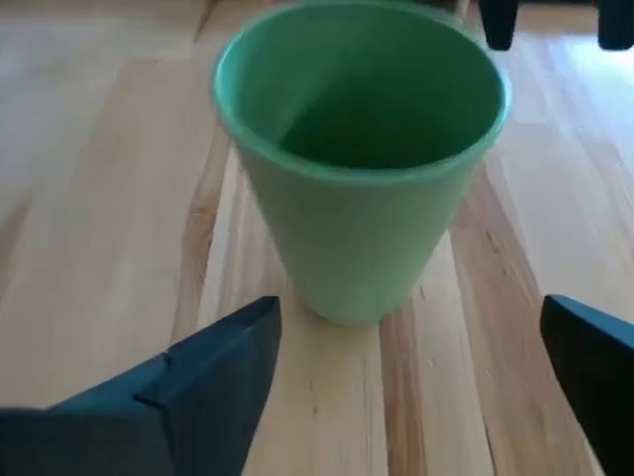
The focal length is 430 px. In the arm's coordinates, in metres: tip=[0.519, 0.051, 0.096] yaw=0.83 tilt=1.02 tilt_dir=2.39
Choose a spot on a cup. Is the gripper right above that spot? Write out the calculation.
Cup: pixel (359, 185)
Going straight down, the gripper lands at: (395, 421)
Gap right in the image ~ -0.015 m
Gap up in the image ~ 0.023 m
Image right, in the arm's axes = (cos(yaw), sin(yaw)) = (cos(0.83), sin(0.83)) = (0.675, 0.738)
Image up, in the arm's axes = (-sin(yaw), cos(yaw)) = (-0.738, 0.675)
Move = gap right * image right + gap up * image up = -0.015 * (0.675, 0.738) + 0.023 * (-0.738, 0.675) = (-0.027, 0.004) m
Target = tip + move = (0.519, 0.051) + (-0.027, 0.004) = (0.492, 0.055) m
Length of the move = sqrt((-0.027)**2 + 0.004**2) = 0.027 m
Lined up (within 0.02 m)? 0.027 >= 0.02, so no
